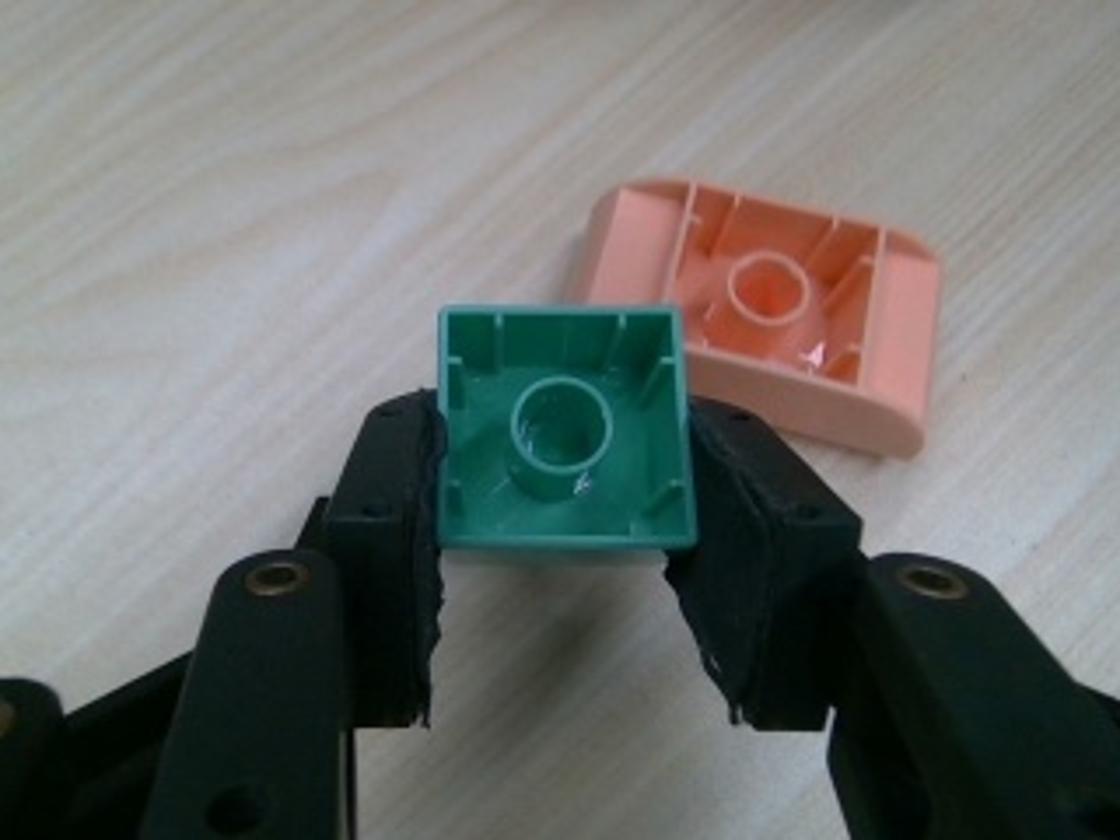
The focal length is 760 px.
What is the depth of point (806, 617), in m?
0.075
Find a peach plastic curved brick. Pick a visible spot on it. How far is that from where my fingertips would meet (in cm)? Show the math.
Where the fingertips would meet: pixel (562, 463), depth ≈ 11.2 cm
Peach plastic curved brick: pixel (799, 288), depth ≈ 12.1 cm
Forward = object depth − fingertip depth = 12.1 − 11.2 = 0.9 cm
Right of the fingertips ≈ 3.9 cm
Down from the fingertips ≈ -2.7 cm
Straight-line distance = √(forward² + right² + down²) = √(0.9² + 3.9² + (-2.7)²) = 4.8 cm
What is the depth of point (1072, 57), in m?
0.162
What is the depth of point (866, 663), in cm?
7.1
